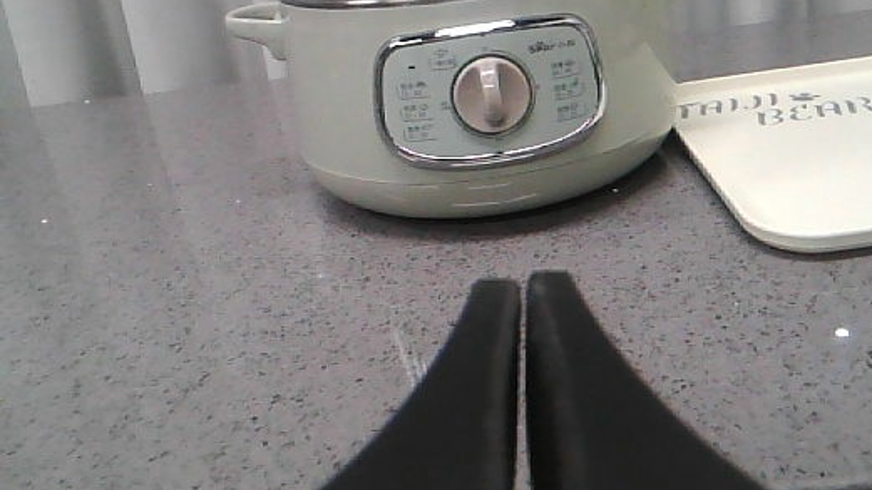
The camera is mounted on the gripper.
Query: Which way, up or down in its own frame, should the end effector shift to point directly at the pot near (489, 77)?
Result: down
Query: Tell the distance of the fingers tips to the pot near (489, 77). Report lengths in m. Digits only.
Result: 0.289
